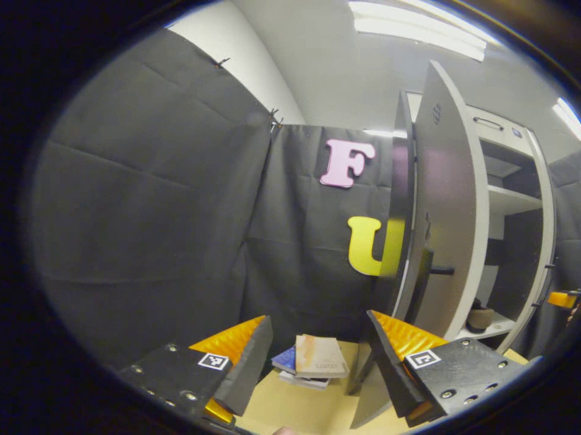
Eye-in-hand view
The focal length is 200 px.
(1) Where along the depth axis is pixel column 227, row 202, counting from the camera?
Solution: 90.2 centimeters
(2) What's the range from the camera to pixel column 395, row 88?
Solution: 156.0 centimeters
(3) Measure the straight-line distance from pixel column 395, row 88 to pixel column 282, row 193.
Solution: 210.3 centimeters
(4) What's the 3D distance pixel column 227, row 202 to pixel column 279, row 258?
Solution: 42.6 centimeters
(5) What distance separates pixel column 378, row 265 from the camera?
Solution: 87.9 centimeters
